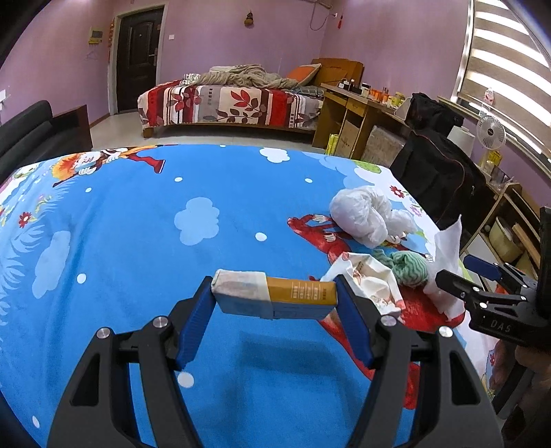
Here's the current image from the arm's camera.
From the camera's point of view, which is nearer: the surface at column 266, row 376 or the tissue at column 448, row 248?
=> the surface at column 266, row 376
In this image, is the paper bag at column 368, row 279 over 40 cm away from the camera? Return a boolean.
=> false
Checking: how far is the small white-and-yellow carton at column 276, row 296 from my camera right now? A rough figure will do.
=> roughly 10 cm
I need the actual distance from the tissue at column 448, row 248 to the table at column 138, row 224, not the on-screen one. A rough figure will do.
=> roughly 34 cm
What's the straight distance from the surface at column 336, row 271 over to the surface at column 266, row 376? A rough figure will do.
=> roughly 10 cm
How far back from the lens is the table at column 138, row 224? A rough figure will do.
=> roughly 21 cm
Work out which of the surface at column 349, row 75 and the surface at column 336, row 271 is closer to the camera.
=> the surface at column 336, row 271
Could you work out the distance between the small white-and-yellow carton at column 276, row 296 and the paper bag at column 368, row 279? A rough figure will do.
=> roughly 11 cm
